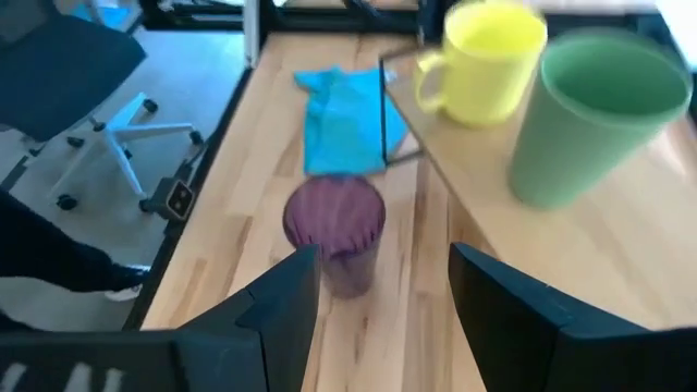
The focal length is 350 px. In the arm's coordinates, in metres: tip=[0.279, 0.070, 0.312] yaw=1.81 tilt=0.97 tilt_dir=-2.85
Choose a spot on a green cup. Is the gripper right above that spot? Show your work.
Green cup: pixel (613, 87)
Where the gripper would land: (388, 389)
Gap right in the picture ≈ 0.173 m
Gap up in the picture ≈ 0.166 m
Picture right, in the arm's axes = (cos(yaw), sin(yaw)) = (cos(1.81), sin(1.81)) = (-0.237, 0.972)
Picture up, in the arm's axes = (-sin(yaw), cos(yaw)) = (-0.972, -0.237)
Move = gap right × picture right + gap up × picture up = 0.173 × (-0.237, 0.972) + 0.166 × (-0.972, -0.237) = (-0.202, 0.129) m
Goal = tip + move = (0.279, 0.070) + (-0.202, 0.129) = (0.077, 0.199) m
Distance to move = √((-0.202)² + 0.129²) = 0.240 m
Lined up (within 0.02 m)? 0.240 ≥ 0.02, so no
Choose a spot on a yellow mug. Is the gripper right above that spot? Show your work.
Yellow mug: pixel (494, 37)
Where the gripper would land: (388, 389)
Gap right in the picture ≈ 0.119 m
Gap up in the picture ≈ 0.282 m
Picture right, in the arm's axes = (cos(yaw), sin(yaw)) = (cos(1.81), sin(1.81)) = (-0.237, 0.972)
Picture up, in the arm's axes = (-sin(yaw), cos(yaw)) = (-0.972, -0.237)
Move = gap right × picture right + gap up × picture up = 0.119 × (-0.237, 0.972) + 0.282 × (-0.972, -0.237) = (-0.302, 0.049) m
Goal = tip + move = (0.279, 0.070) + (-0.302, 0.049) = (-0.023, 0.119) m
Distance to move = √((-0.302)² + 0.049²) = 0.306 m
Lined up (within 0.02 m)? 0.306 ≥ 0.02, so no
